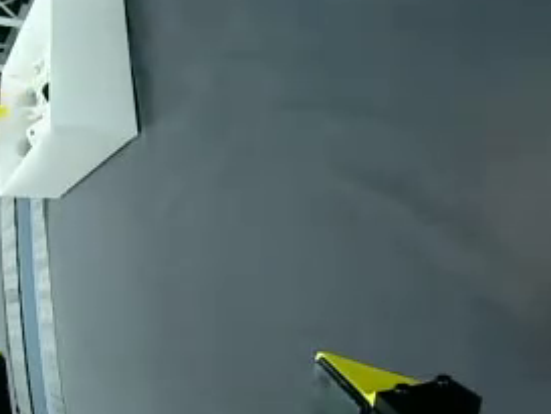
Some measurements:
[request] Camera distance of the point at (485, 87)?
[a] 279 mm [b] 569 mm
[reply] [a]
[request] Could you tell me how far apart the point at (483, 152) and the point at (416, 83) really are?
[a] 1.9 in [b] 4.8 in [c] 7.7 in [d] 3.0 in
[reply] [d]
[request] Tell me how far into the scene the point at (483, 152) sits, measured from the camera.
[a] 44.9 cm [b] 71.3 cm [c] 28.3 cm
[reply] [c]
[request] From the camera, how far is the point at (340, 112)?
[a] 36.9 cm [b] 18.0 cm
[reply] [a]
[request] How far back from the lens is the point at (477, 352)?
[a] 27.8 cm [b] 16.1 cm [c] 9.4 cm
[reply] [a]
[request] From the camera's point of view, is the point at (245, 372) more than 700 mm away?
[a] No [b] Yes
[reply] [a]
